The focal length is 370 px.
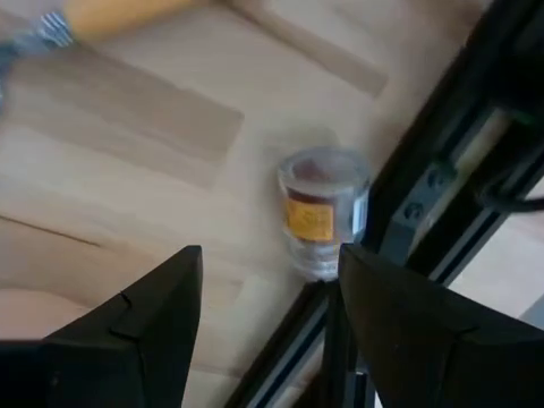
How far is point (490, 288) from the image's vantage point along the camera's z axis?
0.866 ft

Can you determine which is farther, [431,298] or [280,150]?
[280,150]

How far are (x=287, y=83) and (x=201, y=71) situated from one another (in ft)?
0.130

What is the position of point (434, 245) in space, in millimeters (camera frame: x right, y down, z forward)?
(95, 24, 224)

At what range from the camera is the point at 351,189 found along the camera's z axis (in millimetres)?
167

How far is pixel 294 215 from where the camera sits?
0.175 metres

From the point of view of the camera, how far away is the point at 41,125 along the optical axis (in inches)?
6.22

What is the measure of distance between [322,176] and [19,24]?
141 millimetres

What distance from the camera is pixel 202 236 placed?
20.5 cm

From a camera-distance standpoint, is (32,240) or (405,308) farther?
(32,240)

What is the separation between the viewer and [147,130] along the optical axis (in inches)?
6.67

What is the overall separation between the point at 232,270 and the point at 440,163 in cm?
12.6

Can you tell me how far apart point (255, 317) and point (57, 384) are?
8.55 inches

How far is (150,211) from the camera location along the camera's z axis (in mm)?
191

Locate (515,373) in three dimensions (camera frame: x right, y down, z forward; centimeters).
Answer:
(3.3, 2.3, 5.3)

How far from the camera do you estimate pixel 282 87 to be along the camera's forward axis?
0.564 ft

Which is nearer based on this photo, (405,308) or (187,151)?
(405,308)

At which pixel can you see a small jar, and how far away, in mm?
[323, 215], 170 mm
